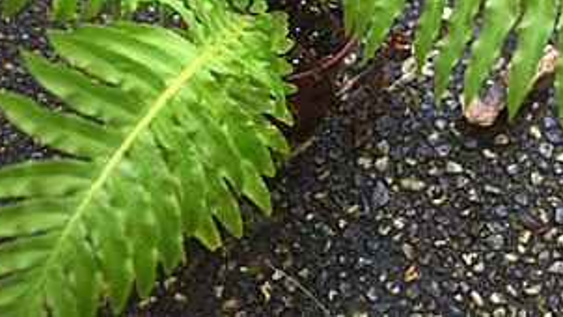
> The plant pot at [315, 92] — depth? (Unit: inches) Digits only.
41.9
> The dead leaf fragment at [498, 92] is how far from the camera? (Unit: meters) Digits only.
1.144
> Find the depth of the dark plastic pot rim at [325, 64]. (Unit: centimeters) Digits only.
104.2
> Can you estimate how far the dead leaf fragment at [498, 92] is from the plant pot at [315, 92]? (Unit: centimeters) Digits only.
13.4
